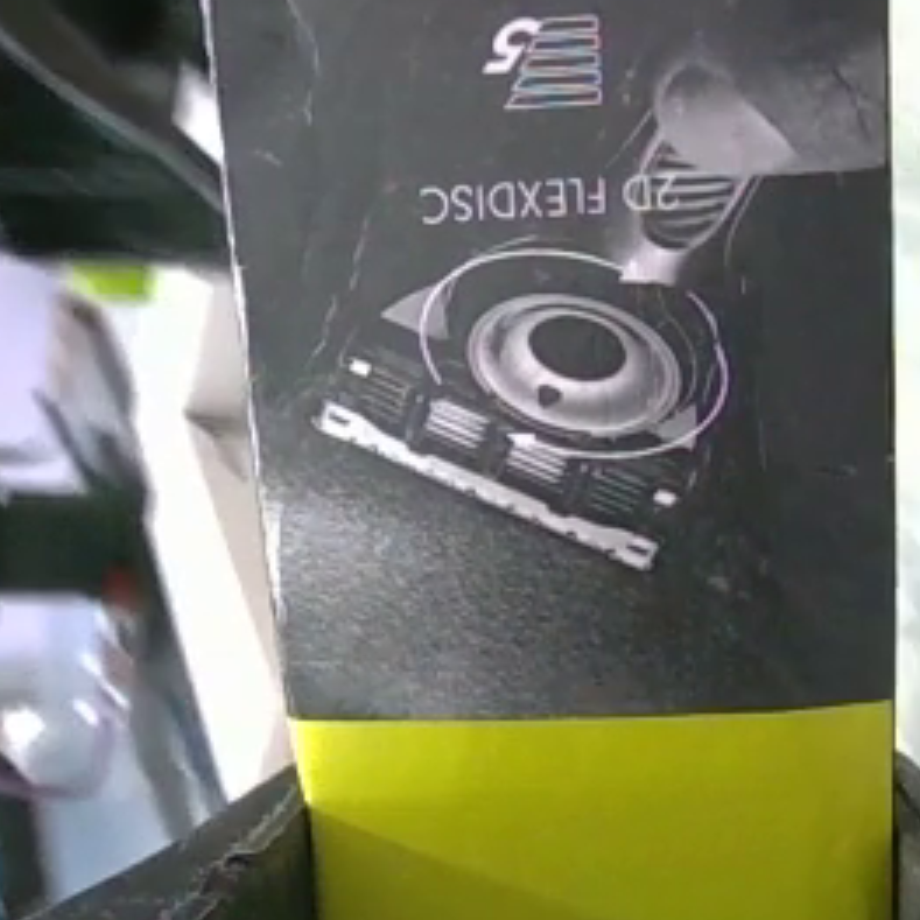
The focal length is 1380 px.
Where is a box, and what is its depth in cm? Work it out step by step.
Pixel: (550, 29)
Endpoints: (262, 465), (891, 457)
Span in pixels = √((891 − 262)² + (465 − 457)²) = 629 px
Real span ≈ 5.3 cm
Distance = focal length × real span / span in pixels = 1380 × 5.3 / 629 = 11.6 cm
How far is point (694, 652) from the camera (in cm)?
11.6
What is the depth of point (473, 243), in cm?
11.1
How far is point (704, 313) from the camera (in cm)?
11.2
